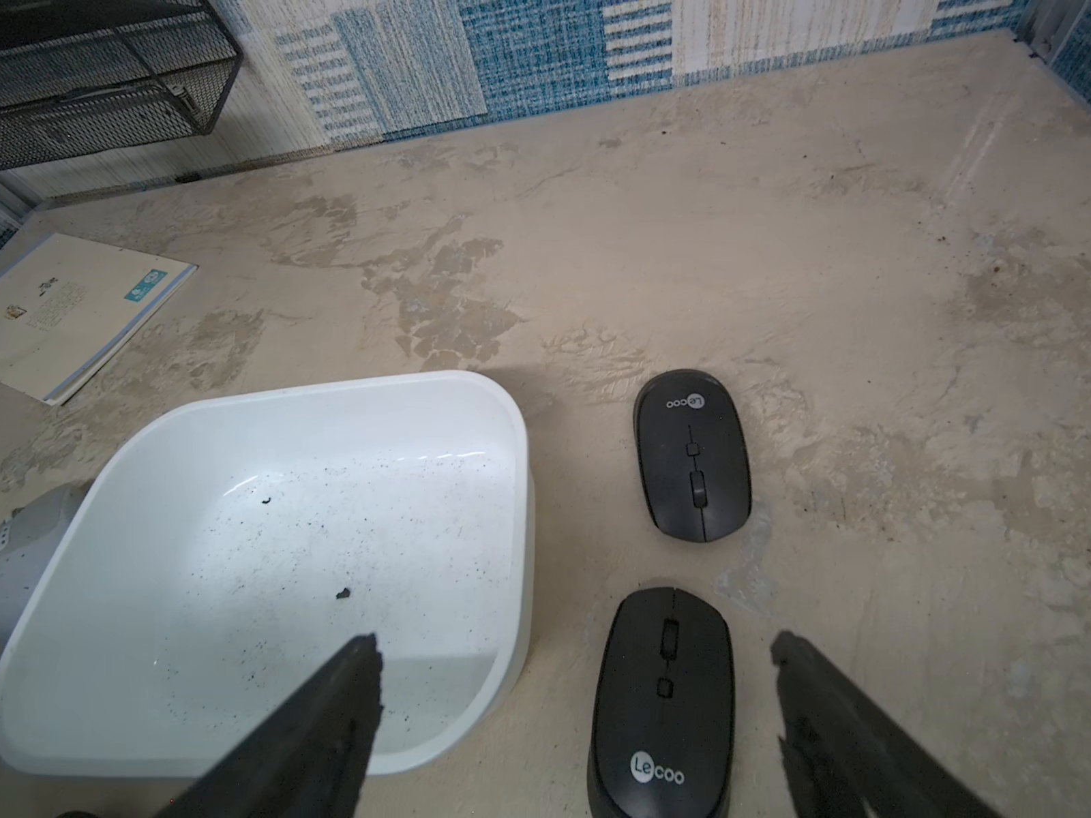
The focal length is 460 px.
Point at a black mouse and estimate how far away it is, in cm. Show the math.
Pixel: (663, 705)
Edges: (595, 700), (734, 707)
Apparent size = √((734 − 595)² + (707 − 700)²) = 139 px
True size ≈ 5.8 cm
Depth = focal length × true size / apparent size = 460 × 5.8 / 139 = 19.2 cm
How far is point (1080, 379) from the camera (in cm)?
26.1
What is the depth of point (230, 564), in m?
0.29
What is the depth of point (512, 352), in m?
0.34
